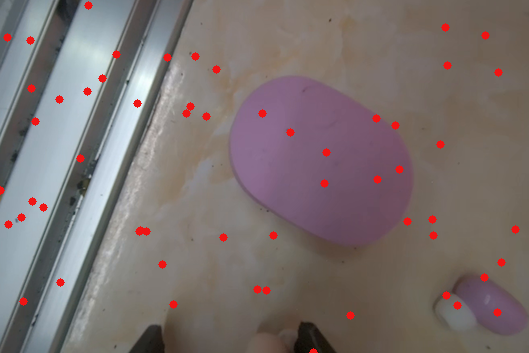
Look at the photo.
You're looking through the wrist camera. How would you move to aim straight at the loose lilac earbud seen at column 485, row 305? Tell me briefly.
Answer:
Just 3.6 inches right and 0.4 inches up.
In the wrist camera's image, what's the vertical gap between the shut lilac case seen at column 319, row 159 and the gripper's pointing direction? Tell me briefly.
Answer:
I'd say 2.3 inches up.
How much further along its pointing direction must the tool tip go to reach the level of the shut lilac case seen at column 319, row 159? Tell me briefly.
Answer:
Looks like 0.6 inches.
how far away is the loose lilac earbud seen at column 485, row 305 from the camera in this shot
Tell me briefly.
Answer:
Maybe 3.8 inches.
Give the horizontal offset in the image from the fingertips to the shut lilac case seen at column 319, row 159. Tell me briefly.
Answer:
1.1 inches right, more or less.
